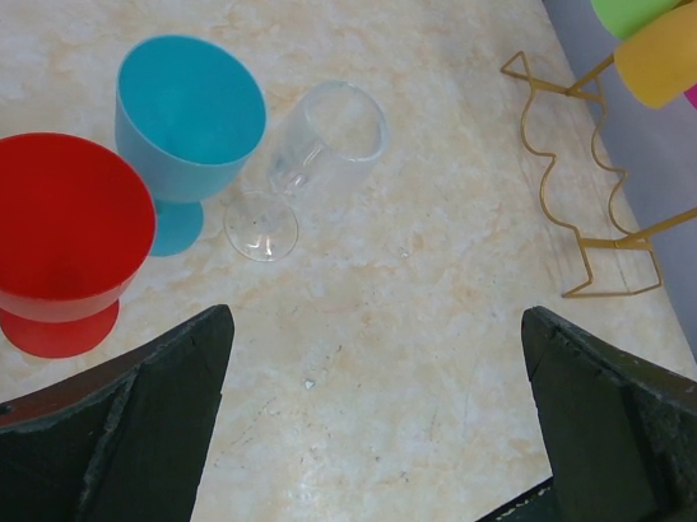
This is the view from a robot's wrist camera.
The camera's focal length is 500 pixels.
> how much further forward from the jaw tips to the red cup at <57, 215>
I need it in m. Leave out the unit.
0.106
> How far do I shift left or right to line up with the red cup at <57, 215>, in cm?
left: 17.4
